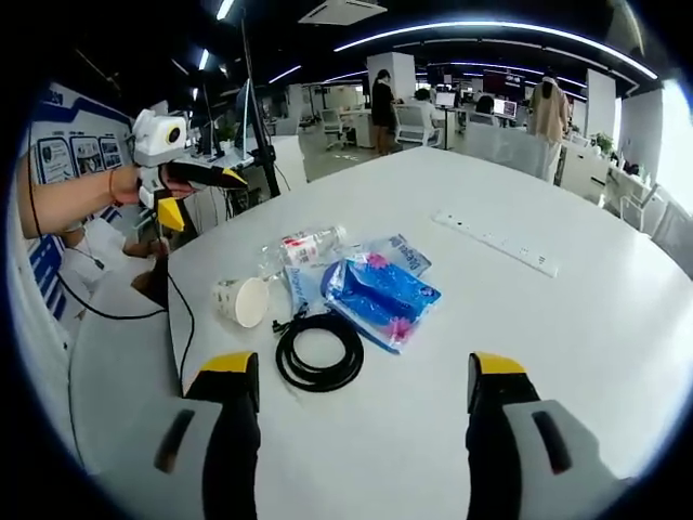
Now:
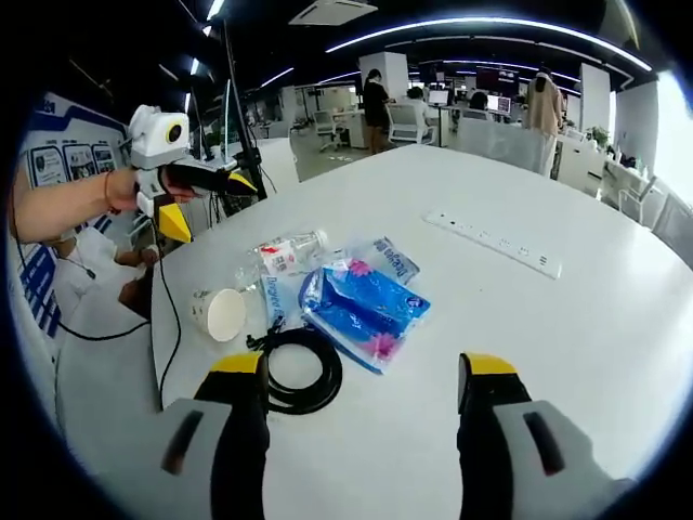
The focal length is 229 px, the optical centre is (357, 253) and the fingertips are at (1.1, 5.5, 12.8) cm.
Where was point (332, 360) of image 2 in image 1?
[354, 343]
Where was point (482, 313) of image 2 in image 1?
[486, 305]
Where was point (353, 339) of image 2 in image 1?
[373, 323]
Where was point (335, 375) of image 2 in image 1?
[357, 356]
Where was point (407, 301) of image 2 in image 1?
[421, 291]
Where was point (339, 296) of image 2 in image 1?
[361, 284]
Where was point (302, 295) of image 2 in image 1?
[326, 284]
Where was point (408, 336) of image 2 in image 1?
[423, 320]
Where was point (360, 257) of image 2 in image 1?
[377, 251]
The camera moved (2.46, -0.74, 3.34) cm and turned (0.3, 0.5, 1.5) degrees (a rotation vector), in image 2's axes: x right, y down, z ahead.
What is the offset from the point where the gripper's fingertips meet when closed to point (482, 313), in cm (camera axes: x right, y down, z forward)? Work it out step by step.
Match in image 1: (486, 305)
Lens distortion: too large to triangulate
Depth by eye ≈ 25.8 cm
Right of the camera ≈ 16.1 cm
Down from the camera ≈ 7.9 cm
Offset = (right, down, depth) − fingertips = (16.1, 7.9, 25.8) − (1.1, 5.5, 12.8) = (15.0, 2.4, 13.0) cm
Would closing now pinch that exact spot? no
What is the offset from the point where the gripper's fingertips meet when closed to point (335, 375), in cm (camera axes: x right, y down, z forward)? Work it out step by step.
Match in image 1: (357, 356)
Lens distortion: too large to triangulate
Depth by eye ≈ 21.8 cm
Right of the camera ≈ -2.4 cm
Down from the camera ≈ 13.0 cm
Offset = (right, down, depth) − fingertips = (-2.4, 13.0, 21.8) − (1.1, 5.5, 12.8) = (-3.5, 7.5, 9.0) cm
Would closing now pinch that exact spot? no
